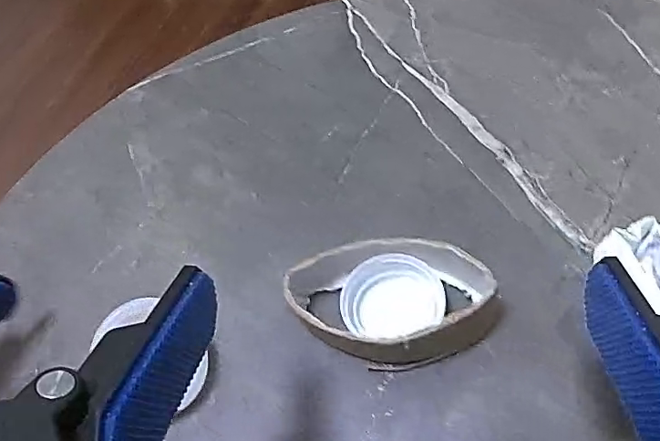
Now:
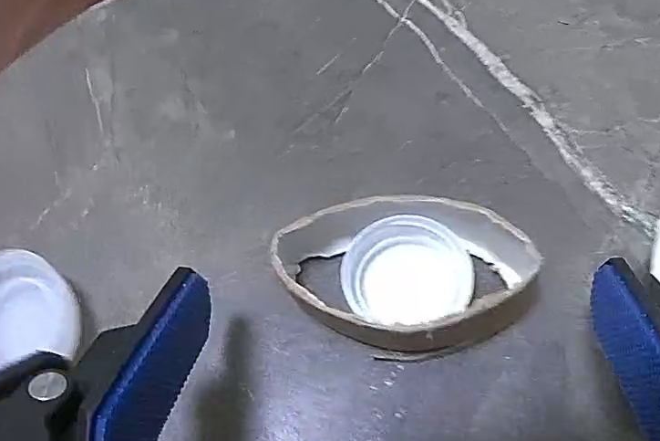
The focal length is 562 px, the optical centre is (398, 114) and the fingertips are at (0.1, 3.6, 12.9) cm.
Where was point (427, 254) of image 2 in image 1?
[409, 284]
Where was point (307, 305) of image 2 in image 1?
[312, 327]
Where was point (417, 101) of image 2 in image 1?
[407, 161]
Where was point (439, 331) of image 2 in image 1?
[415, 342]
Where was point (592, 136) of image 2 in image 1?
[556, 180]
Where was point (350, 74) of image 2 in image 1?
[350, 140]
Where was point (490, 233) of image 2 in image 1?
[458, 265]
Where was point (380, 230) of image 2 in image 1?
[371, 267]
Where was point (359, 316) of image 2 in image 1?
[353, 333]
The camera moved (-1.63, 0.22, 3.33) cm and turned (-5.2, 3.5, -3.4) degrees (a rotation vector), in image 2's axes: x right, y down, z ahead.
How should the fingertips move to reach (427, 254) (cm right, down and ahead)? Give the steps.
Same point in image 1: (409, 284)
Lens distortion: small
With the camera's turn undone = (409, 284) rotated by (5.2, -3.5, 3.4) degrees = (366, 229)
Shift in x = 366 - 427 = -61 px
Pixels from centre = 366 - 398 = -32 px
Depth = (focal length × move right - pixels from centre × move ahead) / shift = (562 × (-1.63) - (-32) × 3.33) / (-61) = (-916.06 - (-106.56)) / (-61) = -809.5 / (-61) = 13.3 cm
Right of the camera = (x - centre x) × depth / focal length = (427 - 398) × 13.3 / 562 = 0.7 cm
Down from the camera = (y - centre y) × depth / focal length = (254 - 114) × 13.3 / 562 = 3.3 cm
From the fingertips = (right, down, depth) - fingertips = (0.7, 3.3, 13.3) - (0.1, 3.6, 12.9) = (0.6, -0.3, 0.4) cm
Would closing now pinch that exact spot? yes
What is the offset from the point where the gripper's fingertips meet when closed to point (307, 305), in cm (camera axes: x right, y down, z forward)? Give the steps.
Same point in image 1: (312, 327)
Lens distortion: too large to triangulate
Depth ≈ 12.8 cm
Right of the camera ≈ -2.2 cm
Down from the camera ≈ 4.6 cm
From the fingertips = (right, down, depth) - fingertips = (-2.2, 4.6, 12.8) - (0.1, 3.6, 12.9) = (-2.3, 1.0, -0.1) cm
Would closing now pinch that exact spot? maybe
